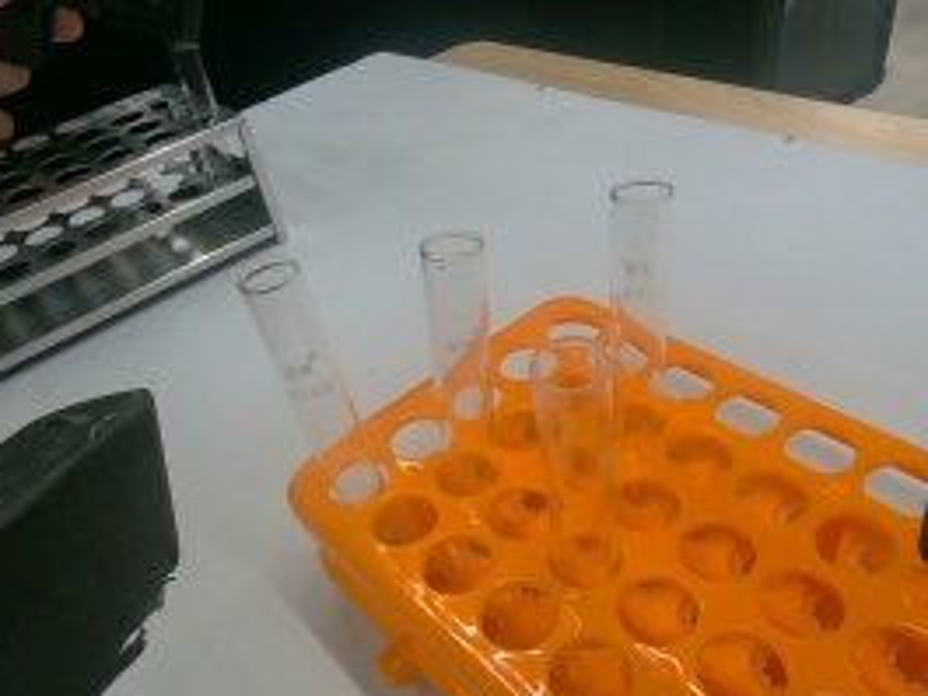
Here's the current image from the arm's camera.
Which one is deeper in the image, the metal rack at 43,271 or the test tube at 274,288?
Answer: metal rack
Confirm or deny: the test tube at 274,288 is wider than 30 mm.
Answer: no
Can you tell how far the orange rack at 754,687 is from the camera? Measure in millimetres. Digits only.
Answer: 159
